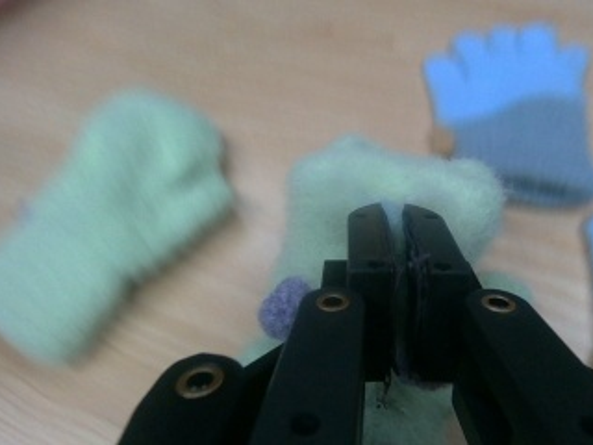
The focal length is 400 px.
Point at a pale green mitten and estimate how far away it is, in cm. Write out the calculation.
Pixel: (138, 191)
Opposite edges: (10, 342), (199, 114)
Span in the image = √((199 - 10)² + (342 - 114)²) = 296 px
Physical span ≈ 11.1 cm
Distance = focal length · physical span / span in the image = 400 · 11.1 / 296 = 15.0 cm
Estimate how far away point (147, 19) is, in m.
0.271
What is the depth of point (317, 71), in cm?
23.2
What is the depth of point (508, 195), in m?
0.166
